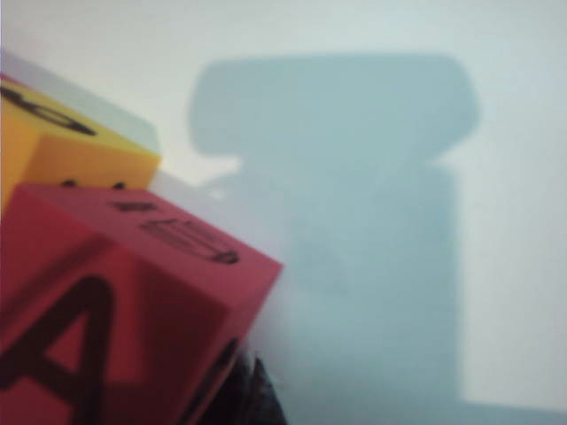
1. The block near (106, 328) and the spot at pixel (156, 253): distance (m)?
0.015
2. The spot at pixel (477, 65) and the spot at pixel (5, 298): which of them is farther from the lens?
spot at pixel (477, 65)
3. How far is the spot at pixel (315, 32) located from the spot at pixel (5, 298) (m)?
0.097
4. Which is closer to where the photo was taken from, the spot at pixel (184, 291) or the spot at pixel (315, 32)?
spot at pixel (184, 291)
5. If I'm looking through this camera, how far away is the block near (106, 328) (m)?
0.069
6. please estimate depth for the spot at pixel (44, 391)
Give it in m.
0.071
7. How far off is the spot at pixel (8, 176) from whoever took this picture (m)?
0.072
